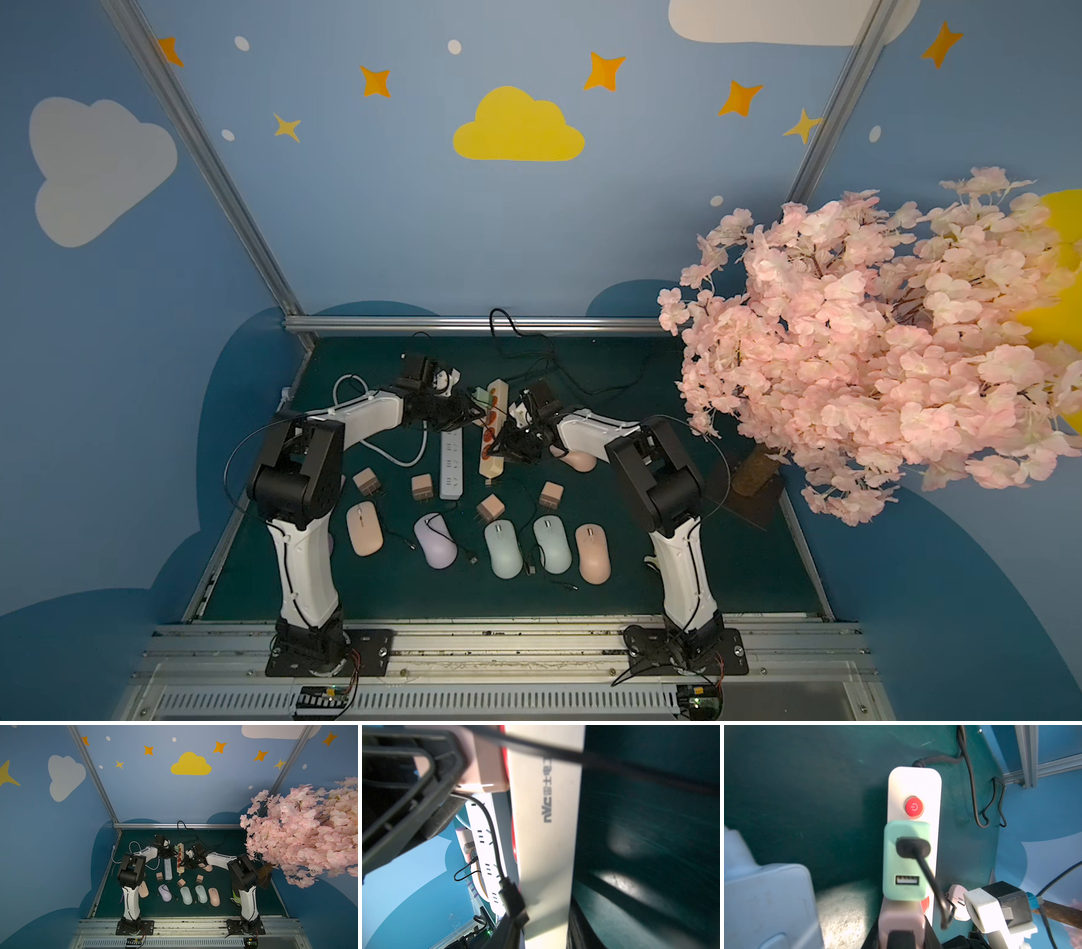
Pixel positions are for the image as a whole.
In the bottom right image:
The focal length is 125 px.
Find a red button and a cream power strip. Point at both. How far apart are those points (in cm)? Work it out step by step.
Red button: pixel (914, 807), depth ≈ 9.4 cm
Cream power strip: pixel (914, 783), depth ≈ 9.5 cm
Gap across the image ≈ 1.7 cm
Depth gap = 9.5 − 9.4 = 0.1 cm
Total distance = √(gap across the image² + depth gap²) = √(1.7² + 0.1²) = 1.7 cm
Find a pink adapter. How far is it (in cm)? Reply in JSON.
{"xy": [899, 916], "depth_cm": 7.0}
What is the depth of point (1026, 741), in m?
0.282
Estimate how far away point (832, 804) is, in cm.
10.0
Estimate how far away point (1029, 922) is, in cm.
11.7
